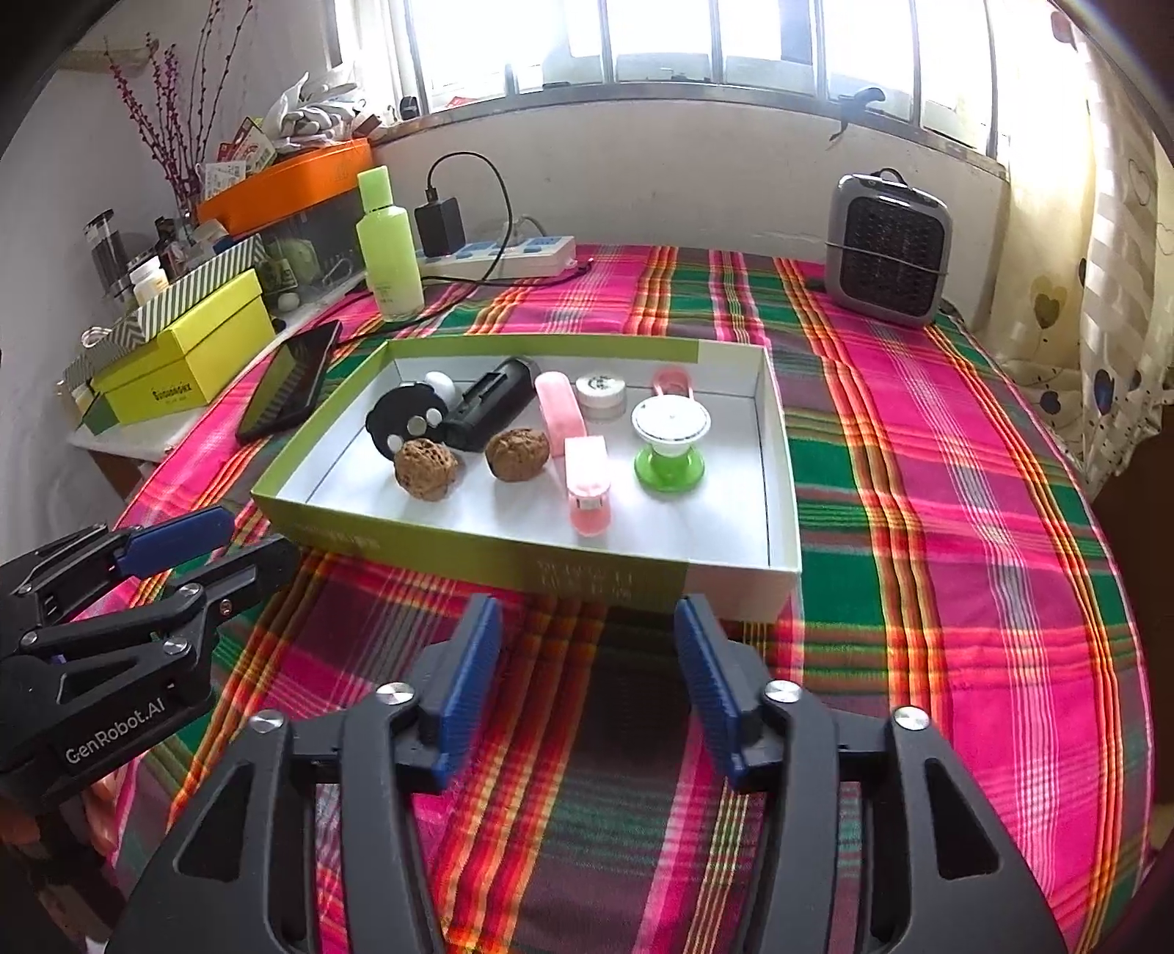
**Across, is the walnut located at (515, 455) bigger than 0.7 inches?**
yes

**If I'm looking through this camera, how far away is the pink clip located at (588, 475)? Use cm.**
18.3 centimeters

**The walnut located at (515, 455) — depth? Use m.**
0.201 meters

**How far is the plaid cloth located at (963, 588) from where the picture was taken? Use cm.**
14.9 centimeters

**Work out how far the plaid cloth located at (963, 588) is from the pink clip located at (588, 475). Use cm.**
18.3 centimeters

